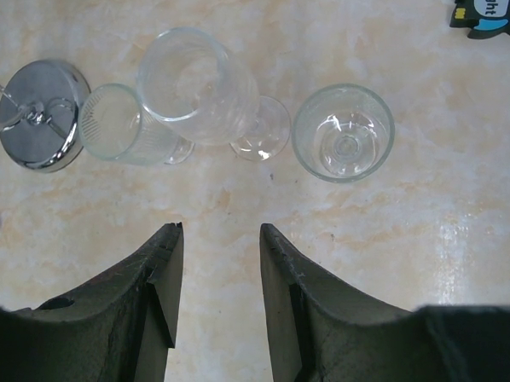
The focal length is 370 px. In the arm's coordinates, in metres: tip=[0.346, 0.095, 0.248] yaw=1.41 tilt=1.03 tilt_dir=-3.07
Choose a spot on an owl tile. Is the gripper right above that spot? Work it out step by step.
Owl tile: pixel (507, 2)
Where the gripper would land: (306, 226)
Error right in the image ≈ 0.173 m
Error up in the image ≈ 0.184 m
Image right, in the arm's axes = (cos(yaw), sin(yaw)) = (cos(1.41), sin(1.41)) = (0.160, 0.987)
Image up, in the arm's axes = (-sin(yaw), cos(yaw)) = (-0.987, 0.160)
Move = error right × image right + error up × image up = 0.173 × (0.160, 0.987) + 0.184 × (-0.987, 0.160) = (-0.154, 0.200) m
Goal = tip + move = (0.346, 0.095) + (-0.154, 0.200) = (0.192, 0.295) m
Length of the move = √((-0.154)² + 0.200²) = 0.252 m
Lined up (within 0.02 m)? 0.252 ≥ 0.02, so no
